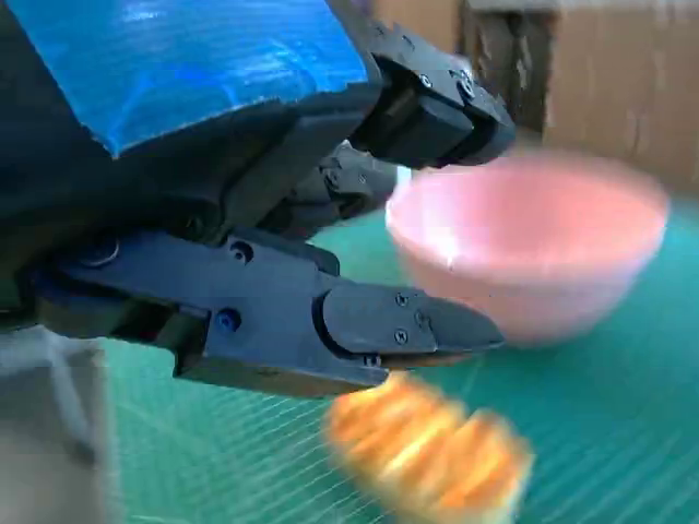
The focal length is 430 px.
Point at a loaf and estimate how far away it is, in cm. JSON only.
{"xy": [431, 454], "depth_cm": 22.0}
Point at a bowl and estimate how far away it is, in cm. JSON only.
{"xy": [536, 246], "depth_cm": 39.0}
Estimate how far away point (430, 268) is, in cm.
29.1
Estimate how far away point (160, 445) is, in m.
0.282
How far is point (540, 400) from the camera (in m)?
0.282
